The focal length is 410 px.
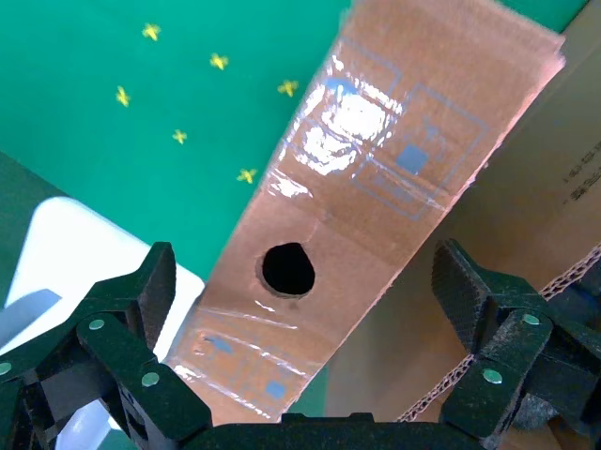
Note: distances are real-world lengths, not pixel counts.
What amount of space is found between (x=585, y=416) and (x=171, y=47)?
0.375 m

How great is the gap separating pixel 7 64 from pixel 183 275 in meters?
0.277

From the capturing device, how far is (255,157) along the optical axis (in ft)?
1.275

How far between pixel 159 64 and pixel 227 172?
0.116 m

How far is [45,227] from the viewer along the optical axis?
0.475 m

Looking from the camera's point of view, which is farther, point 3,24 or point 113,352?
point 3,24

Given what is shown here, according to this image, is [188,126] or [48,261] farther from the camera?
[48,261]

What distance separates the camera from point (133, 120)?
0.392 m

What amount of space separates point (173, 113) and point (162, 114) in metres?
0.011

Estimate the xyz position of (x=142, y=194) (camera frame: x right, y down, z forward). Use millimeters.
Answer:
(-167, -32, 424)

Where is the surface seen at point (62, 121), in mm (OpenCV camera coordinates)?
(-243, -106, 405)

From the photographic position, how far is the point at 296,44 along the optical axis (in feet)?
1.118

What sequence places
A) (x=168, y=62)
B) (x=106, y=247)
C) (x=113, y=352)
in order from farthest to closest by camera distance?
(x=106, y=247) → (x=168, y=62) → (x=113, y=352)

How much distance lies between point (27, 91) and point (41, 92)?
0.017m

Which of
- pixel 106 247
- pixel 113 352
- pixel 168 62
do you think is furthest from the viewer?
pixel 106 247

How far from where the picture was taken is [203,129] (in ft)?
1.262

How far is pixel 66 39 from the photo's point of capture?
36.9 cm

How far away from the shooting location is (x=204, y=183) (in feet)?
1.337

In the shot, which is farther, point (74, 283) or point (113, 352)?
point (74, 283)

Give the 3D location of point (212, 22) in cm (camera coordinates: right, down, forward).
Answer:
(-7.4, -17.1, 34.3)

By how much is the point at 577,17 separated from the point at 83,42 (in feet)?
1.306

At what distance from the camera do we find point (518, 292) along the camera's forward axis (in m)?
0.117

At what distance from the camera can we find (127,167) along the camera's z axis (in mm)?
414
